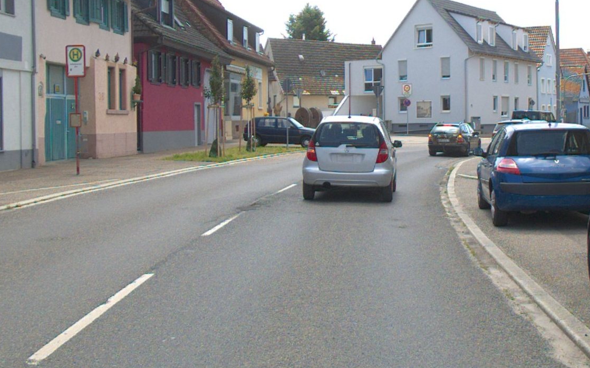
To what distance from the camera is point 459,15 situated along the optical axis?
7046 centimetres

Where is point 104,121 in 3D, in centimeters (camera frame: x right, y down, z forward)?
(-651, -207, 2971)

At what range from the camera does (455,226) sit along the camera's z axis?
12653 mm

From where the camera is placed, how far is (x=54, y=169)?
77.7 ft

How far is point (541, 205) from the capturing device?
1173 centimetres

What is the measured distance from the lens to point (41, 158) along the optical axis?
25.1 meters

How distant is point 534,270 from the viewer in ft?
28.5

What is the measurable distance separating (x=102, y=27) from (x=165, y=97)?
6.86 meters

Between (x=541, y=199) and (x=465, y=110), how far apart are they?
57885 mm

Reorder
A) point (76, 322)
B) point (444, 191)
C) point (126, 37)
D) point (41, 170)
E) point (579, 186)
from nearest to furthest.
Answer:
point (76, 322) < point (579, 186) < point (444, 191) < point (41, 170) < point (126, 37)

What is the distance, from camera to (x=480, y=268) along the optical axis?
9.09m

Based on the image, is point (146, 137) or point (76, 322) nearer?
point (76, 322)

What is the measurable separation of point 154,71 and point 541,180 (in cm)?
2614

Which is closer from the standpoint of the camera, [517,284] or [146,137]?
[517,284]

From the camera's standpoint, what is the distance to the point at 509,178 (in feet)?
39.1

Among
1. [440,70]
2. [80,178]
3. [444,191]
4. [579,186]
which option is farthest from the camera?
[440,70]

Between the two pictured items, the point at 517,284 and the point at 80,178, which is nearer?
the point at 517,284

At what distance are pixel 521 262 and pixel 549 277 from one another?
35.4 inches

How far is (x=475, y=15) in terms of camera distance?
69264 millimetres

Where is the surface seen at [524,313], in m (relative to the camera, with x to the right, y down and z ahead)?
(1.89, 1.02, 6.97)

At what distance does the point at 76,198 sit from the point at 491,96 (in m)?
59.6

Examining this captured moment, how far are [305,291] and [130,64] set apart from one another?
26.4 meters

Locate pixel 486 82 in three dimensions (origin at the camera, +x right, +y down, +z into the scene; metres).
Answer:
(16.20, -8.19, 70.87)
